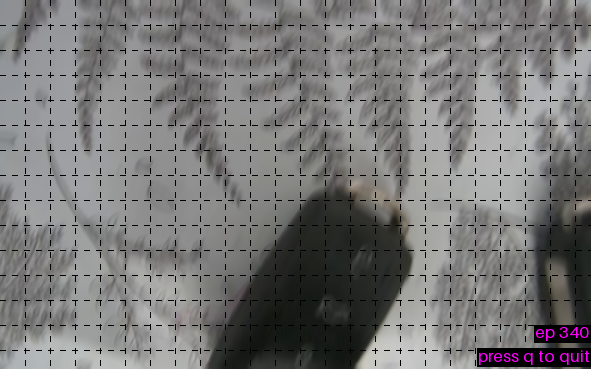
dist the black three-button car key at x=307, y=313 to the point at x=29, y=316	80 mm
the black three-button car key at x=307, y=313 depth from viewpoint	88 mm
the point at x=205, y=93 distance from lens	93 mm
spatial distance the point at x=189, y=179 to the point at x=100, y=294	41 mm
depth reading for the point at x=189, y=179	95 mm
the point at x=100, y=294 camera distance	96 mm
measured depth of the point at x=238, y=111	95 mm
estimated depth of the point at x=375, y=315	91 mm
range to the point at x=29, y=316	93 mm
